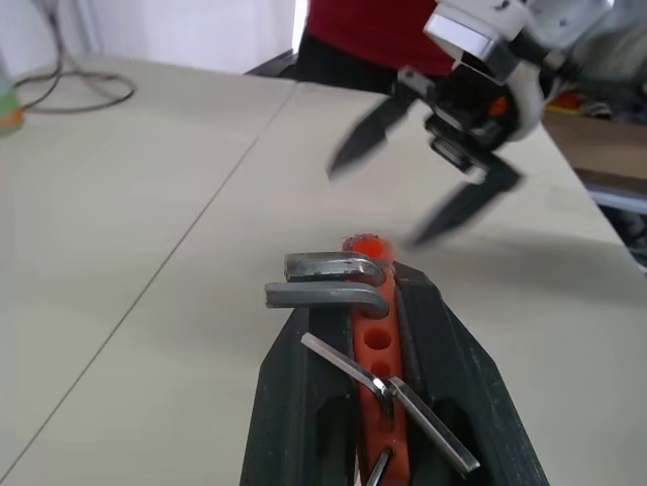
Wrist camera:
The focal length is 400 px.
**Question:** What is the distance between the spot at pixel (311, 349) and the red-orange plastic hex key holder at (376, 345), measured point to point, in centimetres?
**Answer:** The direct distance between the spot at pixel (311, 349) and the red-orange plastic hex key holder at (376, 345) works out to 1.5 cm.

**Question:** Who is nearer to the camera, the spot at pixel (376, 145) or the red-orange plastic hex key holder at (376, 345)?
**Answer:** For the spot at pixel (376, 145) versus the red-orange plastic hex key holder at (376, 345), closer to the camera is the red-orange plastic hex key holder at (376, 345).

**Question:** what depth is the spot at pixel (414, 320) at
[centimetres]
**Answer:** The spot at pixel (414, 320) sits 7.1 cm from the camera.

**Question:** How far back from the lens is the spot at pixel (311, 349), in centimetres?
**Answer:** Relative to the camera, the spot at pixel (311, 349) sits at a depth of 6.4 cm.

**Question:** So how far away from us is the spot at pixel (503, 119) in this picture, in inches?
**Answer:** The camera sees the spot at pixel (503, 119) at a depth of 9.1 in.

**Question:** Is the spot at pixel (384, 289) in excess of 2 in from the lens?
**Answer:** yep

